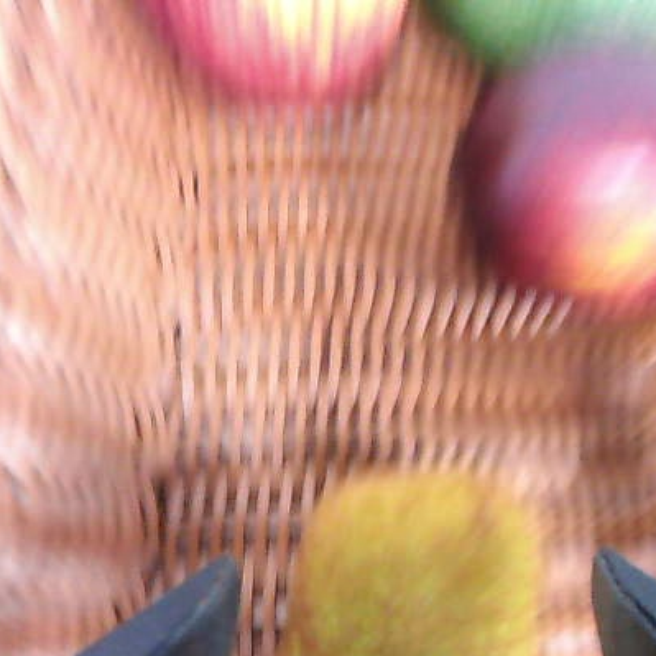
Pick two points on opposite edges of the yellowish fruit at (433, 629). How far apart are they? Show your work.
Actual size ≈ 5.1 cm
Opposite edges: (285, 629), (538, 629)
Apparent size = 538 - 285 = 253 px
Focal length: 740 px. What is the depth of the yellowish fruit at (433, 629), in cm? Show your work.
Distance from the camera = focal length * actual size / apparent size = 740 * 5.1 / 253 = 14.9 cm
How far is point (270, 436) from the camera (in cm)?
19.6
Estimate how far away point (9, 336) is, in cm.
14.7
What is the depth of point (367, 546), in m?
0.14
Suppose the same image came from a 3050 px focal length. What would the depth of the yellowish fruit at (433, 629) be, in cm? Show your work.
Distance from the camera = focal length * actual size / apparent size = 3050 * 5.1 / 253 = 61.5 cm
